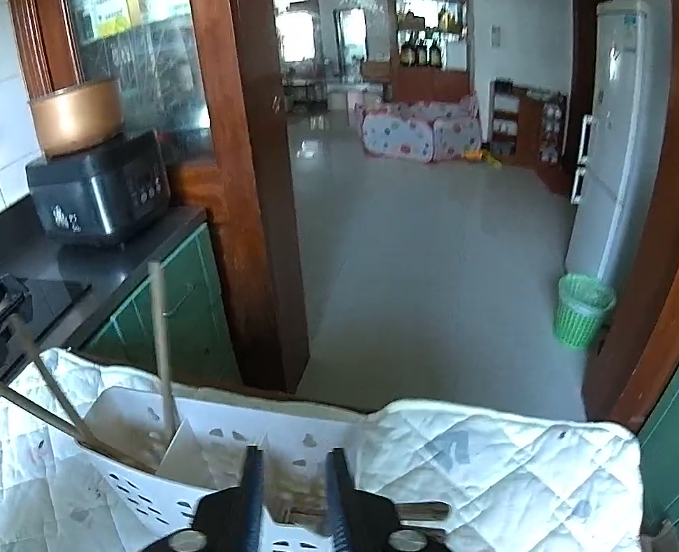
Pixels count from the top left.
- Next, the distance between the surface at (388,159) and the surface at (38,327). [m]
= 3.6
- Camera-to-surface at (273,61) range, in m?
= 1.0
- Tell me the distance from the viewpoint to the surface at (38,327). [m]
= 0.6
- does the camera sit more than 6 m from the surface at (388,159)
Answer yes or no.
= no
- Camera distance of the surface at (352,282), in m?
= 2.1
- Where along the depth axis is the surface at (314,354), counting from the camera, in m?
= 1.7
